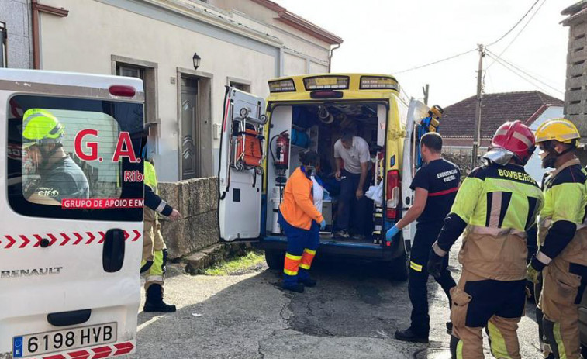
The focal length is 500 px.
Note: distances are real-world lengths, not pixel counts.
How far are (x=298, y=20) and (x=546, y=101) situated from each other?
1041 inches

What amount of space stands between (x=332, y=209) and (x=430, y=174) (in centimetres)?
279

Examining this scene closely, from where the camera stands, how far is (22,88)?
2.75 meters

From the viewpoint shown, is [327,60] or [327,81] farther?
[327,60]

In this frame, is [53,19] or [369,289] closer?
[369,289]

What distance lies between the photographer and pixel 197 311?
4.99 meters

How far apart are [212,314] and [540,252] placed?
304 centimetres

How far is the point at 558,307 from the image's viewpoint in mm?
3598

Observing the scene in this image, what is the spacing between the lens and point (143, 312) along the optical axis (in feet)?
15.9

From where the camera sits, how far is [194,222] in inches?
273

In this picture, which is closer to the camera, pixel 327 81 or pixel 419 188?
pixel 419 188

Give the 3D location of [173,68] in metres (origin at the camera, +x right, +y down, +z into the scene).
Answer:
(-2.39, -2.21, 9.87)

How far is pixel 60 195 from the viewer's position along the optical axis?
2904mm

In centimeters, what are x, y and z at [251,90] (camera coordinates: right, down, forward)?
(-106, -225, 1252)

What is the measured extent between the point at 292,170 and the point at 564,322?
13.6 feet

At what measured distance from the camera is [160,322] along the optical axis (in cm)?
460

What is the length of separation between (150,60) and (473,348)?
25.8ft

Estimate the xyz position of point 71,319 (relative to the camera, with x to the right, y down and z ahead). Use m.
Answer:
(-1.33, 0.84, 2.97)

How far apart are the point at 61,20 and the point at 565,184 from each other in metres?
7.20

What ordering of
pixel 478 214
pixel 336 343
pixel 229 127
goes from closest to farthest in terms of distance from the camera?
pixel 478 214 → pixel 336 343 → pixel 229 127

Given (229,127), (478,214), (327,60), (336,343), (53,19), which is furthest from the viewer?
(327,60)

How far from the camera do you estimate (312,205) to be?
568 cm

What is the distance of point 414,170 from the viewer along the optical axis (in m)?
6.49
